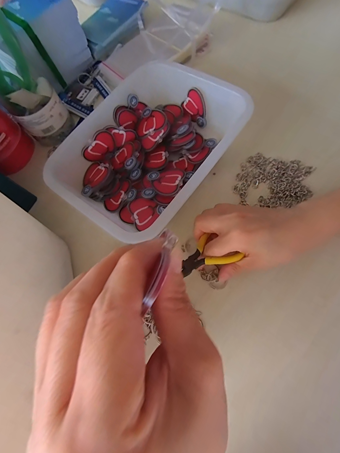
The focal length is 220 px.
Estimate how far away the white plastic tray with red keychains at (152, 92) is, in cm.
30.1
